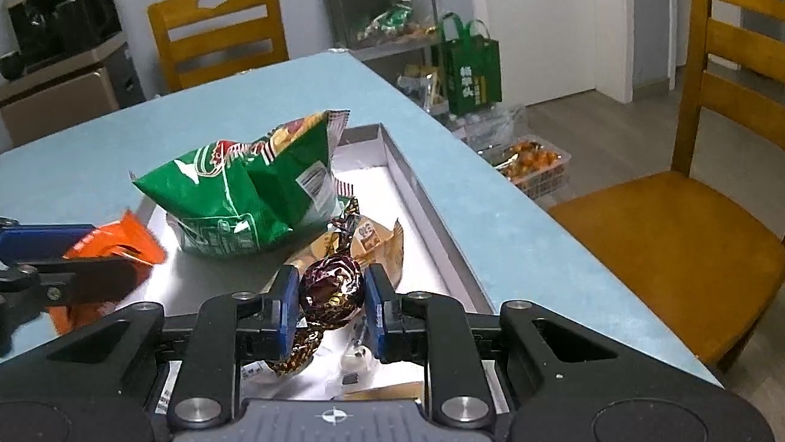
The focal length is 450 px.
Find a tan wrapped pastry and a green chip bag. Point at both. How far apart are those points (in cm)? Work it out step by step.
Tan wrapped pastry: at (373, 237), depth ≈ 22.5 cm
Green chip bag: at (251, 193), depth ≈ 24.6 cm
Gap across the image ≈ 6.8 cm
Depth gap = 24.6 - 22.5 = 2.1 cm
Total distance = √(gap across the image² + depth gap²) = √(6.8² + 2.1²) = 7.1 cm
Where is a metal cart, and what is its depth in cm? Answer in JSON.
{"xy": [378, 6], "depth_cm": 156.5}
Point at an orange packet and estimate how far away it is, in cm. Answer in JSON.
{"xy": [123, 243], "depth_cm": 18.4}
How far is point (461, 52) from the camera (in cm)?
163.9
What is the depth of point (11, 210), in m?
0.460
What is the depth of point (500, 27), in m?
1.918
